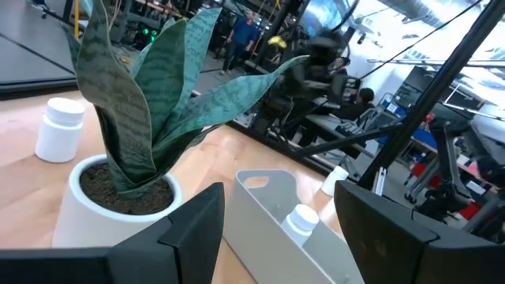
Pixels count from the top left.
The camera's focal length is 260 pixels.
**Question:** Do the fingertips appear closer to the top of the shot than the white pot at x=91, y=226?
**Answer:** Yes.

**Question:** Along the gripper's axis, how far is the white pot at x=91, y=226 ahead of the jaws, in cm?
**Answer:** Something like 6.6 centimetres.

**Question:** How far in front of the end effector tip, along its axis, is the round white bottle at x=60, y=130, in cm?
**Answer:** Approximately 18.6 centimetres.

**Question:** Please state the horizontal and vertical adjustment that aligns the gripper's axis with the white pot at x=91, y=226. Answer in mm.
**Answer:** It's 137 millimetres left and 71 millimetres down in the gripper's frame.

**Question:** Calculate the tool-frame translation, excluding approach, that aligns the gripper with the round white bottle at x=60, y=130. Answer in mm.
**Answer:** Move 238 millimetres left and 30 millimetres down.

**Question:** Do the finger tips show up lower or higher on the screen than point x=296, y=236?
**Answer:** The finger tips are higher in the image.

